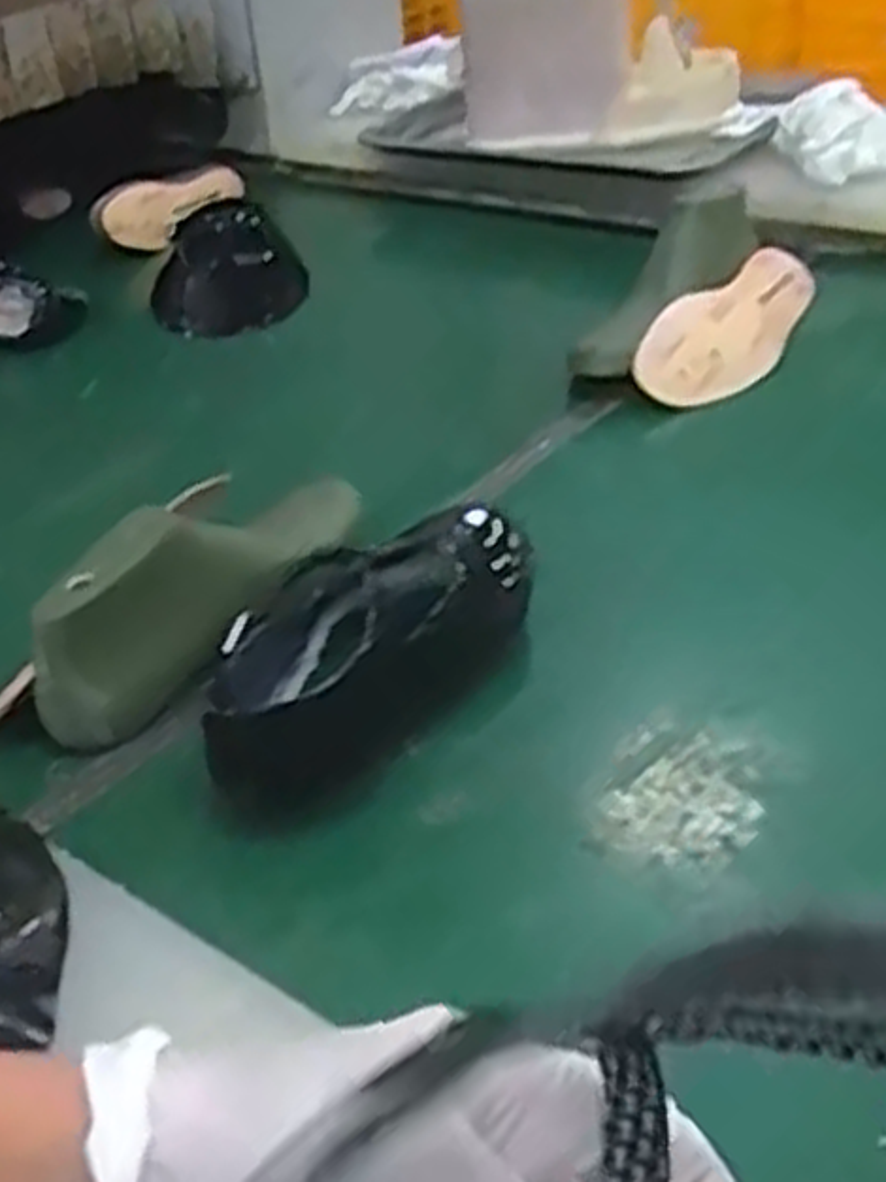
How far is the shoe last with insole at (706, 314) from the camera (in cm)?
101.5
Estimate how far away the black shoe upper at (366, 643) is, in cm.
70.6
